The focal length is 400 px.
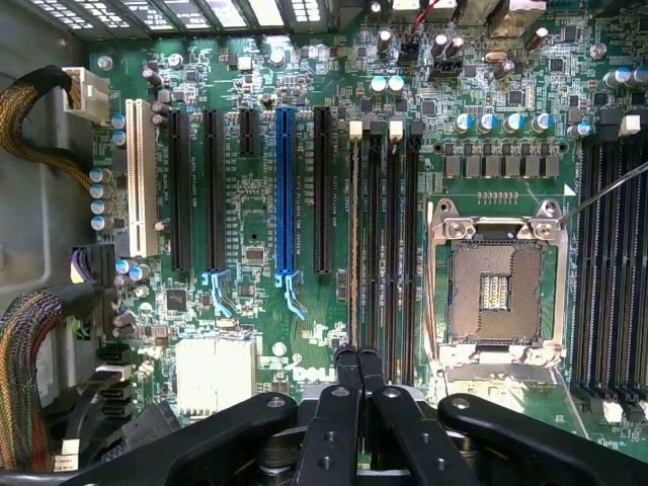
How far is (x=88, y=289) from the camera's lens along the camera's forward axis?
0.587ft

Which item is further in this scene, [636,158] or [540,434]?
[636,158]

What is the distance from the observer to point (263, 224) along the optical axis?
229 millimetres

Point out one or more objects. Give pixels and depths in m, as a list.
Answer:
- empty processor socket [496, 278]: 0.220 m

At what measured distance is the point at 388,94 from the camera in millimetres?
218

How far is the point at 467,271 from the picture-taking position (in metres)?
0.220

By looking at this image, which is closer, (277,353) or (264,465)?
(264,465)

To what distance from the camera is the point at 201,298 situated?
235 mm

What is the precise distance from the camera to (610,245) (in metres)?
0.214

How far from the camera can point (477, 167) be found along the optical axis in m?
0.212

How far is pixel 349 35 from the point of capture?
0.218m

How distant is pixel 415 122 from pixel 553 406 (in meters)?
0.176

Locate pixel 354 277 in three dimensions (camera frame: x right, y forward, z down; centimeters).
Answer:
(1.8, 22.5, 1.7)

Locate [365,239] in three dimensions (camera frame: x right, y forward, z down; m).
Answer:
(0.023, 0.223, -0.005)

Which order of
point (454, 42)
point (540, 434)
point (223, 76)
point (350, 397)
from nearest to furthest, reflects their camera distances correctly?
point (540, 434), point (350, 397), point (454, 42), point (223, 76)

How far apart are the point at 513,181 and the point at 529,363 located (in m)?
0.101

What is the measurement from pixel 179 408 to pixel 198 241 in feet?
0.322

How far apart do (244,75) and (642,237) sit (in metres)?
0.235
